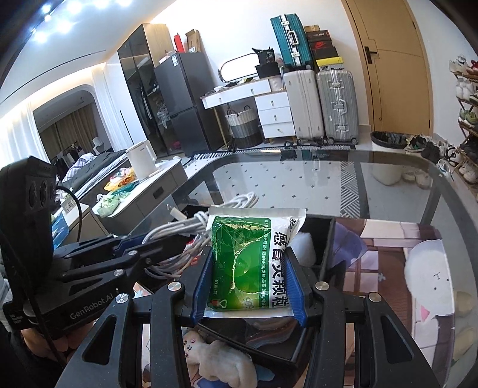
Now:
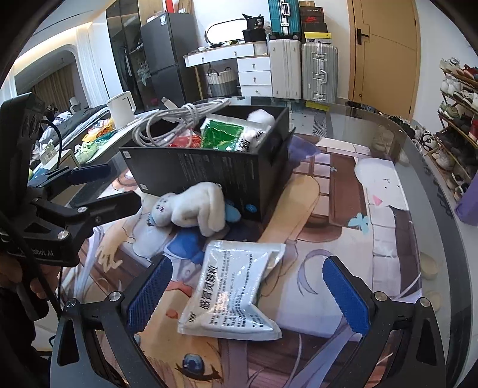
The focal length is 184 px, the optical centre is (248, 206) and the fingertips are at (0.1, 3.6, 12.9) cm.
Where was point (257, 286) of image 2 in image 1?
out of view
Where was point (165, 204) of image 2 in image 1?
[189, 352]
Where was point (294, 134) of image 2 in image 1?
[335, 222]
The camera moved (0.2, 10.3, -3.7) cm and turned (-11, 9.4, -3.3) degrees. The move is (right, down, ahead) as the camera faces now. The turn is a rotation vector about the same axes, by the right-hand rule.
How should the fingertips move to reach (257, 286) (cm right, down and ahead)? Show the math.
In image 1: out of view, so can't triangulate
Estimated depth ≈ 11.7 cm
Right of the camera ≈ 0.6 cm
Down from the camera ≈ 5.4 cm
Offset = (right, down, depth) − fingertips = (0.6, 5.4, 11.7) − (0.1, 3.6, 12.9) = (0.5, 1.8, -1.2) cm
Would closing now pinch that exact spot? maybe
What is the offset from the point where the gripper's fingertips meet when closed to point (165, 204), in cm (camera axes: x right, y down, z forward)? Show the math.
In image 1: (189, 352)
Lens distortion: too large to triangulate
Estimated depth ≈ 16.3 cm
Right of the camera ≈ -7.9 cm
Down from the camera ≈ -0.2 cm
Offset = (right, down, depth) − fingertips = (-7.9, -0.2, 16.3) − (0.1, 3.6, 12.9) = (-8.0, -3.8, 3.4) cm
Would closing now pinch that exact spot? no
